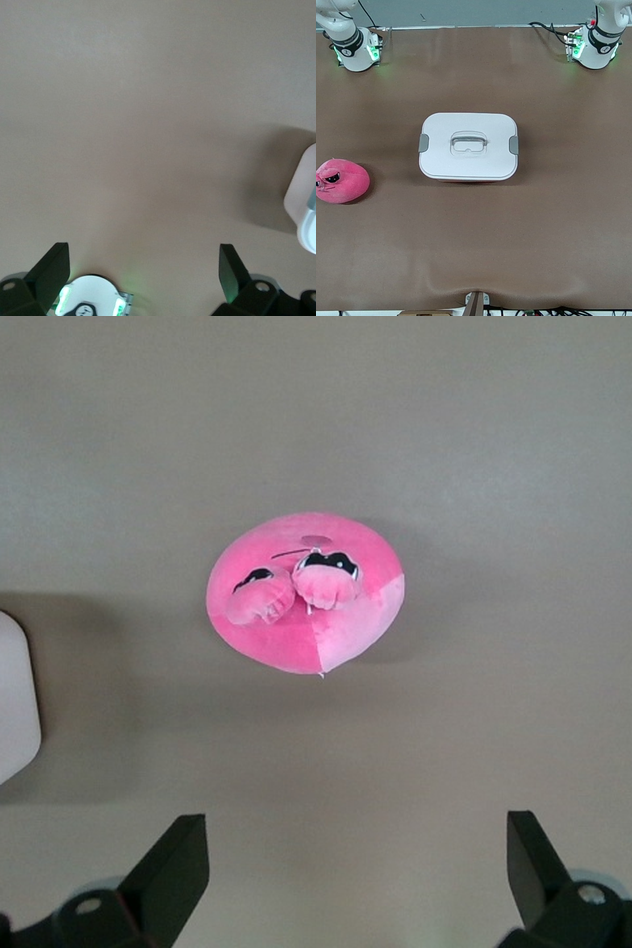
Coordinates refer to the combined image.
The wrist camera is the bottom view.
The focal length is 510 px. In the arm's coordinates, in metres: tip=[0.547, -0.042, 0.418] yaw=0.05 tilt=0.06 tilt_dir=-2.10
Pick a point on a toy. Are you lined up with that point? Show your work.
Toy: pixel (307, 592)
Going straight down, the gripper lands at: (391, 624)
Error right in the image ≈ -0.058 m
Error up in the image ≈ 0.054 m
Image right, in the arm's axes = (cos(yaw), sin(yaw)) = (cos(0.05), sin(0.05)) = (0.999, 0.050)
Image up, in the arm's axes = (-sin(yaw), cos(yaw)) = (-0.050, 0.999)
Move = error right × image right + error up × image up = -0.058 × (0.999, 0.050) + 0.054 × (-0.050, 0.999) = (-0.061, 0.051) m
Target = tip + move = (0.547, -0.042) + (-0.061, 0.051) = (0.486, 0.009) m
Length of the move = √((-0.061)² + 0.051²) = 0.080 m
Lined up (within 0.02 m)? 0.080 ≥ 0.02, so no
